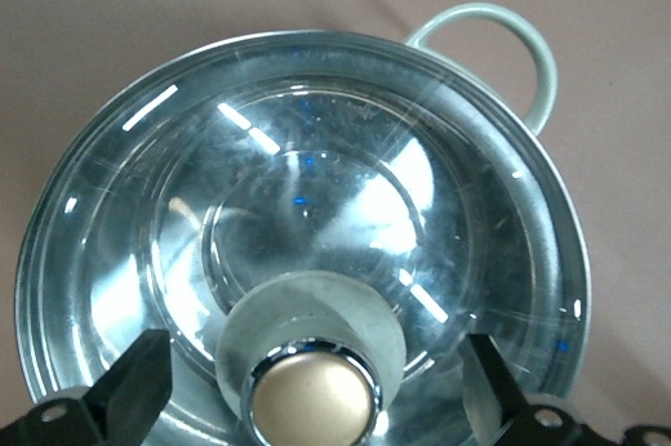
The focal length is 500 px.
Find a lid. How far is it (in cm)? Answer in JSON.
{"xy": [272, 156], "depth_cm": 29.8}
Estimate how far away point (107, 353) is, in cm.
23.2
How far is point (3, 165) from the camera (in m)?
0.319
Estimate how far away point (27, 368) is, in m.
0.201
